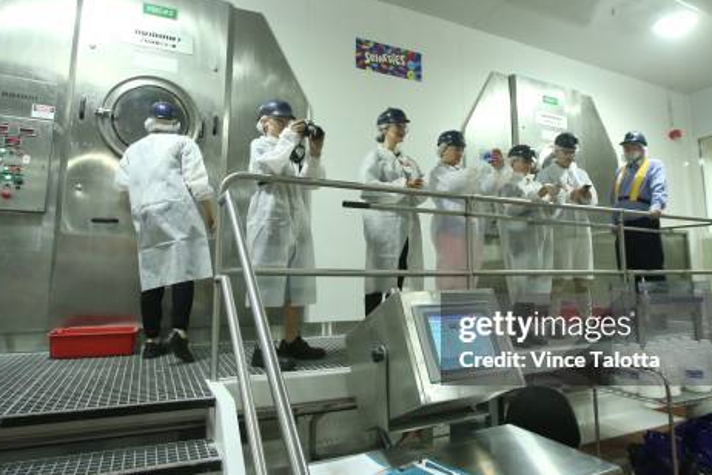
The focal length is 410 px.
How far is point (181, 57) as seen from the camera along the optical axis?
2.72m

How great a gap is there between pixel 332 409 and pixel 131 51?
2.46m

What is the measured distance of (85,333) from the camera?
212cm

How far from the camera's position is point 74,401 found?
134 centimetres

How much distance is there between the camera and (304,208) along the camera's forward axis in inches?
89.4

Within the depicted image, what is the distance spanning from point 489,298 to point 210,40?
251cm

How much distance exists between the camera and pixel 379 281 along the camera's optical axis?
2.42 m

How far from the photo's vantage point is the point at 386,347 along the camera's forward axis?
4.60 ft

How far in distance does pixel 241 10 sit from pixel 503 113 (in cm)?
249

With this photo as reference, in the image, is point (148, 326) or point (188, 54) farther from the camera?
point (188, 54)

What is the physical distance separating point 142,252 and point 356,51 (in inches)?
91.5

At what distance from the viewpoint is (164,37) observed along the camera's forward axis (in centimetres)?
268

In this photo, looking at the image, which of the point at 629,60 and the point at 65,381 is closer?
the point at 65,381

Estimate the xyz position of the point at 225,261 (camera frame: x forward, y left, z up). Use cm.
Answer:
(267, 84, -15)

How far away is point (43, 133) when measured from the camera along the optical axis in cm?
238

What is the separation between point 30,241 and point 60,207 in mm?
242

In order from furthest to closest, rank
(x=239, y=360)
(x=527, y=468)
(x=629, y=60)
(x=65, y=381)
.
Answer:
(x=629, y=60)
(x=65, y=381)
(x=527, y=468)
(x=239, y=360)

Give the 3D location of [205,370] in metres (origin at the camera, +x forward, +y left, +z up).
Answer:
(1.81, 0.66, -0.58)

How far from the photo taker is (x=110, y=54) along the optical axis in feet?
8.37

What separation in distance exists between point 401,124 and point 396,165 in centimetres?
28

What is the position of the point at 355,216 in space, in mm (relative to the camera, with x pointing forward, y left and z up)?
(3182, 6, 161)

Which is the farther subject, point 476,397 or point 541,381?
point 541,381

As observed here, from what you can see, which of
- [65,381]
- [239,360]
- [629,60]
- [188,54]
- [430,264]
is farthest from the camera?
[629,60]
